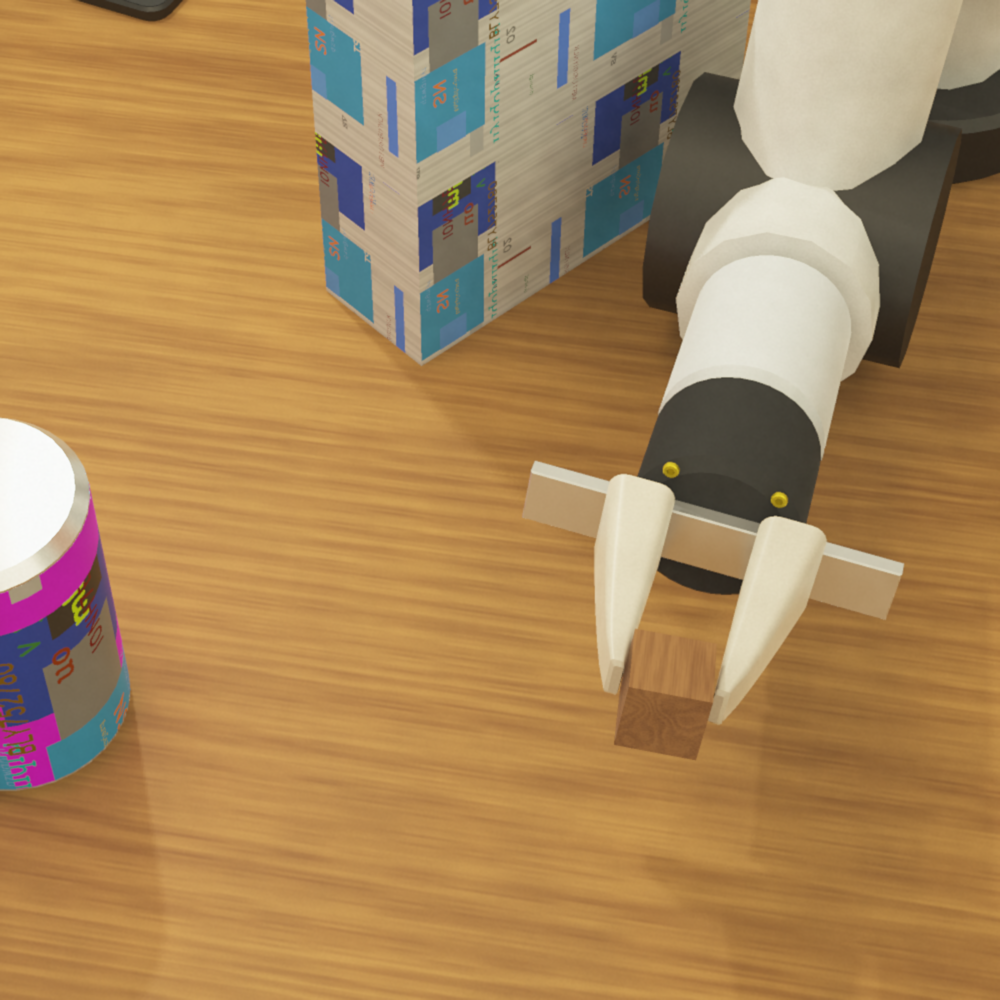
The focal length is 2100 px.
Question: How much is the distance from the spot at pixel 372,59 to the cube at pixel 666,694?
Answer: 277 mm

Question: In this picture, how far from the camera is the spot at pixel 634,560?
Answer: 620 mm

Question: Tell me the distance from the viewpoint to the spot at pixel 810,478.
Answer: 663 mm

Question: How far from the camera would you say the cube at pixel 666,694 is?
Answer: 581 mm

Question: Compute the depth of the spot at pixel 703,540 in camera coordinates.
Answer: 648 mm

